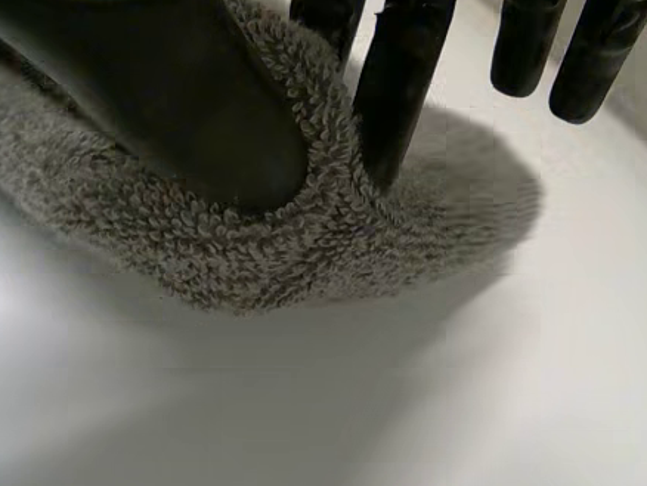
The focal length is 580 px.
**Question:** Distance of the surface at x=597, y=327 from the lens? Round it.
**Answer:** I'd say 15 in.

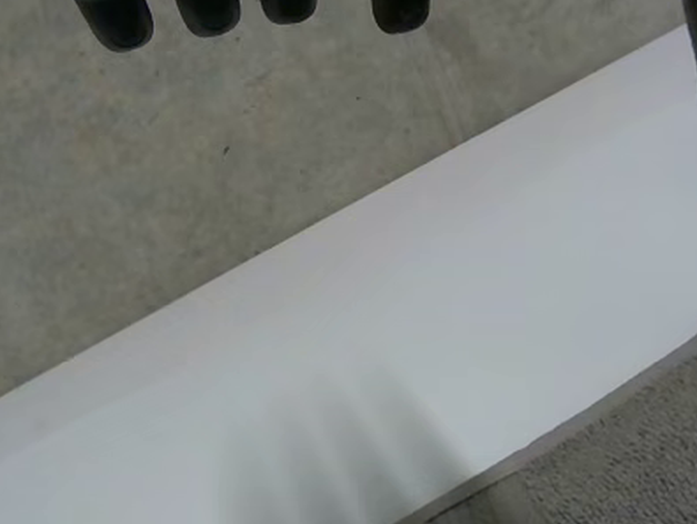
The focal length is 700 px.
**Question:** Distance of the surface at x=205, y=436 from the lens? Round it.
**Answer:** I'd say 16 in.

